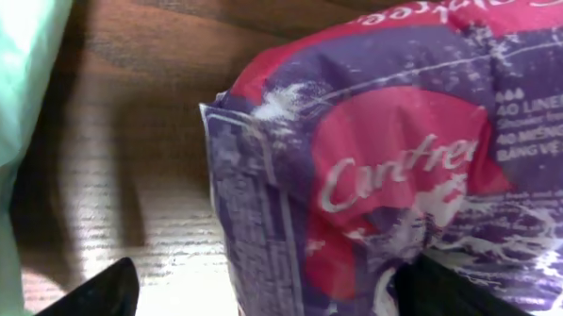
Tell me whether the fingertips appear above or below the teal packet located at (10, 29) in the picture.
below

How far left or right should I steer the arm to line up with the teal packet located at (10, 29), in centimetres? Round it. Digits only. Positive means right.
-6

